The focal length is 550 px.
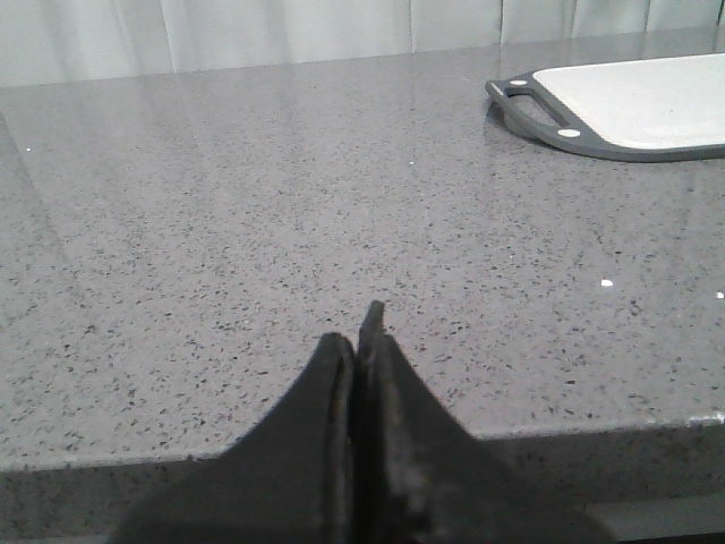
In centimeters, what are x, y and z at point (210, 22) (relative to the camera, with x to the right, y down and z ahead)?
(-19.8, -29.1, 72.4)

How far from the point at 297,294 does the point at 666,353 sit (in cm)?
15.3

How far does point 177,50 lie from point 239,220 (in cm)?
50.2

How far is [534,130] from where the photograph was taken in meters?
0.406

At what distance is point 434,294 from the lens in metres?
0.251

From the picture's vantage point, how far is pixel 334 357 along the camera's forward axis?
0.357ft

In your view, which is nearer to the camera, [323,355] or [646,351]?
[323,355]

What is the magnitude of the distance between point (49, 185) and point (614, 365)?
398 millimetres

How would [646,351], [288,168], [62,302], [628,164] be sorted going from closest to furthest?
[646,351] → [62,302] → [628,164] → [288,168]

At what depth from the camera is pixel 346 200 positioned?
348 millimetres

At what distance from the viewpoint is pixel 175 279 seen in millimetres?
282

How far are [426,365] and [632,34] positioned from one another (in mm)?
677

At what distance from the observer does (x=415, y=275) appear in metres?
0.265

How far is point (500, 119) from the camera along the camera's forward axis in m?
0.461

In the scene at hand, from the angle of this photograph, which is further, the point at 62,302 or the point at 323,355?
the point at 62,302

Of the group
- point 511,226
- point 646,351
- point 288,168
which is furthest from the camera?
point 288,168

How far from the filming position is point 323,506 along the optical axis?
0.060 meters

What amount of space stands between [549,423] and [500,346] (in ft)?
0.131

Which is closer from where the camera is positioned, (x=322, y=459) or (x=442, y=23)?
(x=322, y=459)

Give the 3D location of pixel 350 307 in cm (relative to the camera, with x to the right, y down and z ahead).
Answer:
(-0.6, 2.7, 24.7)

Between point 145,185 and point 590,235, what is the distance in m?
0.297

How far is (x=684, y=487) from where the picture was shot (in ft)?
0.614

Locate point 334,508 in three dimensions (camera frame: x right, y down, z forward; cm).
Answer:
(-0.3, 3.1, 6.6)
